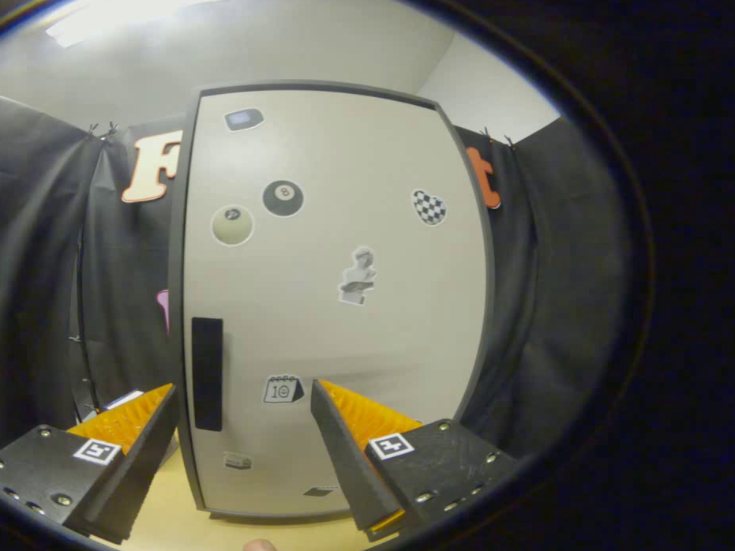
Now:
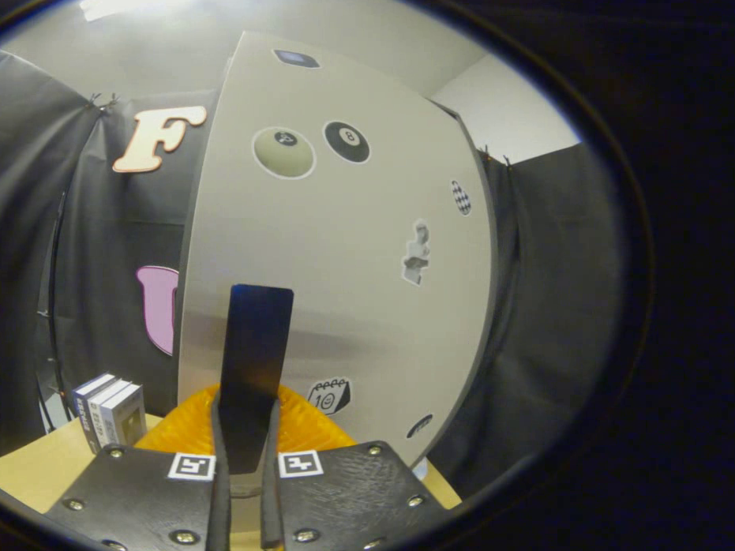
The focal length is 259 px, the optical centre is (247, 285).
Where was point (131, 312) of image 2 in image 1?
[155, 334]
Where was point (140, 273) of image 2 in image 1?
[160, 297]
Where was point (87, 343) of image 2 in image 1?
[117, 364]
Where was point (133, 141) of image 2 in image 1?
[137, 170]
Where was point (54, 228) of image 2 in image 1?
[76, 260]
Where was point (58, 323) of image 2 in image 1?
[89, 346]
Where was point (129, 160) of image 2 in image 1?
[136, 190]
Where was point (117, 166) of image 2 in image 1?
[125, 196]
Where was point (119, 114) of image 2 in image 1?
[120, 142]
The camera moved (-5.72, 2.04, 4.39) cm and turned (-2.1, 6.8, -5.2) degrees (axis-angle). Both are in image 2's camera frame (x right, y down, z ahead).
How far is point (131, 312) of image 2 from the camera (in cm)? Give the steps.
Same point in image 1: (155, 334)
Lens distortion: too large to triangulate
Estimated depth ≈ 65.8 cm
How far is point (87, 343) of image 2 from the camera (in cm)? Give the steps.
Same point in image 1: (117, 364)
Lens distortion: too large to triangulate
Estimated depth ≈ 66.9 cm
